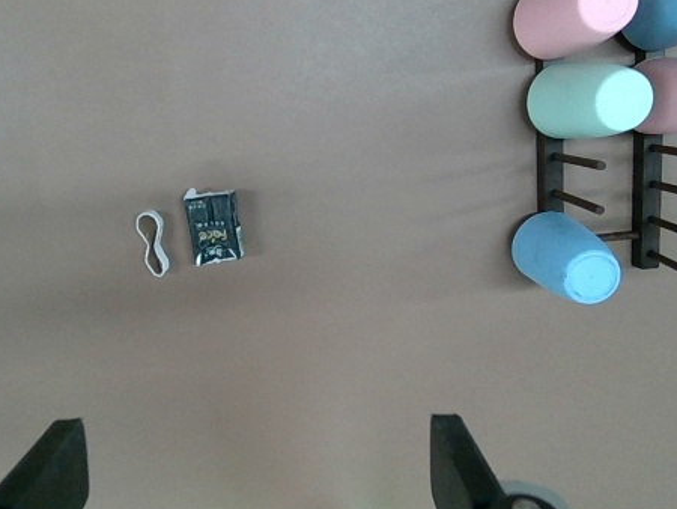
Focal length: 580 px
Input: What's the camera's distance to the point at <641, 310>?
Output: 0.70 metres
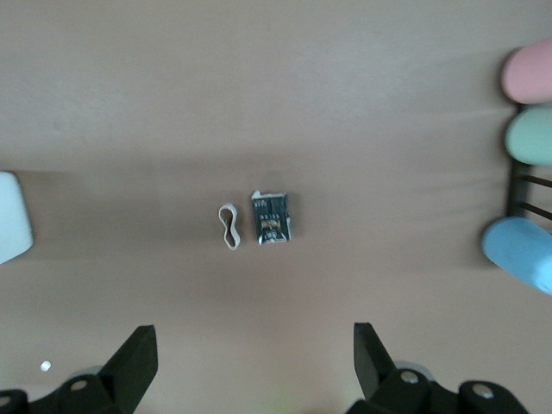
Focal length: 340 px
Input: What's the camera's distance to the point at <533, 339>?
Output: 0.55 metres
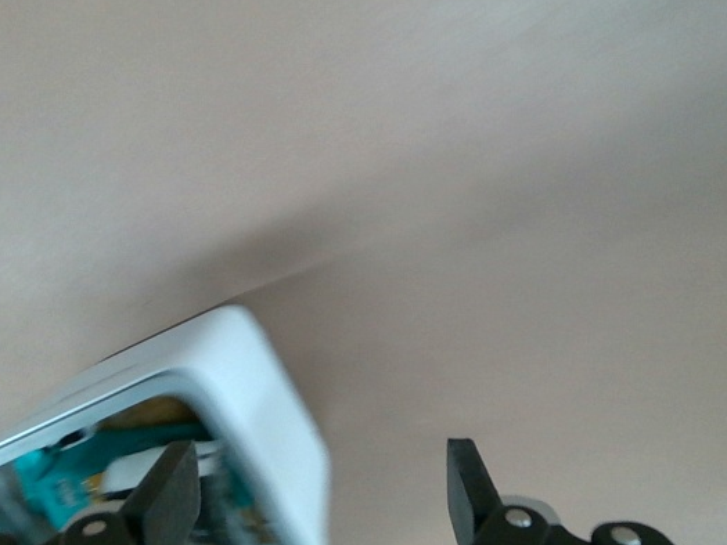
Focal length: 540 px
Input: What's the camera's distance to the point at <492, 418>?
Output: 0.39 metres
